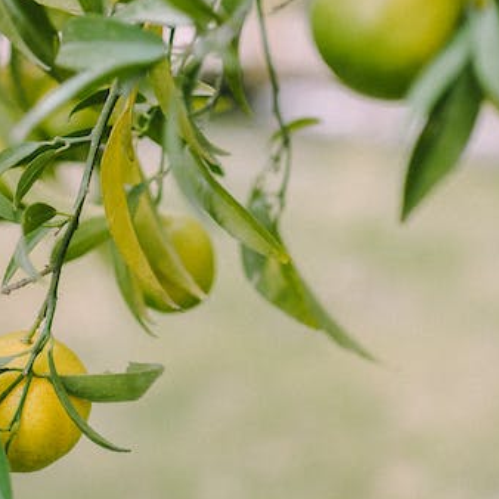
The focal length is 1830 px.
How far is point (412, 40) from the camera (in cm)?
67.2
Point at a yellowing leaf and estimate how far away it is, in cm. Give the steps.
Location: (120, 205)
Opposite edges: (120, 105), (140, 303)
Apparent span = sqrt((140 - 120)^2 + (303 - 105)^2) = 199 px
Physical span ≈ 9.0 cm
Depth = focal length * physical span / apparent span = 1830 * 9.0 / 199 = 82.8 cm
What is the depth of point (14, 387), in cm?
85.8
